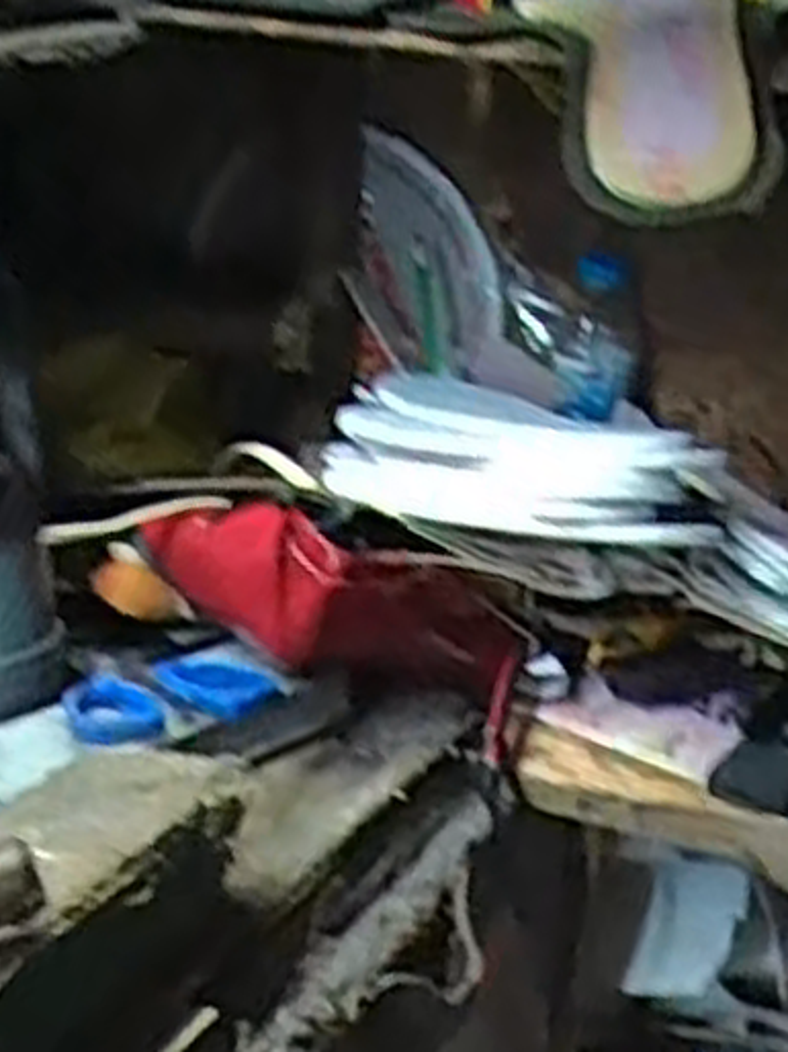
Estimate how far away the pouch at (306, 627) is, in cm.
74.2
